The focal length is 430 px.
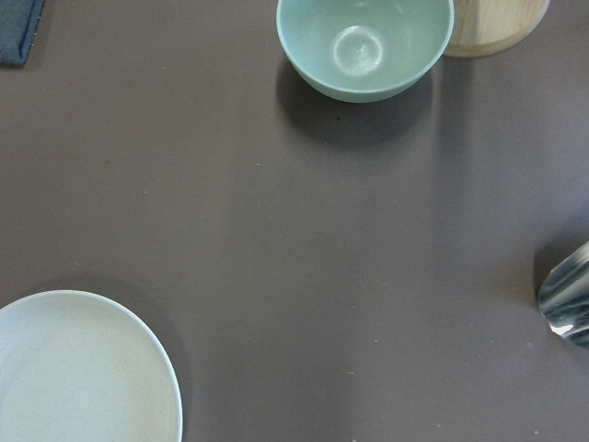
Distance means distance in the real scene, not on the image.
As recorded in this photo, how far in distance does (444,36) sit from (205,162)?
215mm

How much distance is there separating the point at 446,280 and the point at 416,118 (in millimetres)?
137

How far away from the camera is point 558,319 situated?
0.314 metres

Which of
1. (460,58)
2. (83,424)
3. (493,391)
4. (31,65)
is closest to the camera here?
(493,391)

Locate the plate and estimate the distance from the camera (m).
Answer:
[73,368], 0.347 m

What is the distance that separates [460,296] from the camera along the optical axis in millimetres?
331

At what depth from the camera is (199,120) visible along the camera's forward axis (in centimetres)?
37.9

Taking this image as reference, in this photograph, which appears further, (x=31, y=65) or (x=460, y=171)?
(x=31, y=65)

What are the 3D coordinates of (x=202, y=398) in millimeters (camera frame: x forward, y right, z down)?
(337, -74, 141)

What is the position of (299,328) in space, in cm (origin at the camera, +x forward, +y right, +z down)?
(33.8, 0.3, 8.6)

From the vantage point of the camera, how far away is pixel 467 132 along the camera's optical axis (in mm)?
354

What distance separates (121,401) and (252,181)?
0.206 meters

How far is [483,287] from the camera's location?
331 mm

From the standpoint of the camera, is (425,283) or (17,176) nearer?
(425,283)

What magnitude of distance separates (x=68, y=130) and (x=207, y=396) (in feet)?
0.873

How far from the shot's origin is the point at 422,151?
355 mm

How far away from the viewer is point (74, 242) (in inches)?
14.55

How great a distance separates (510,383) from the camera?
316mm
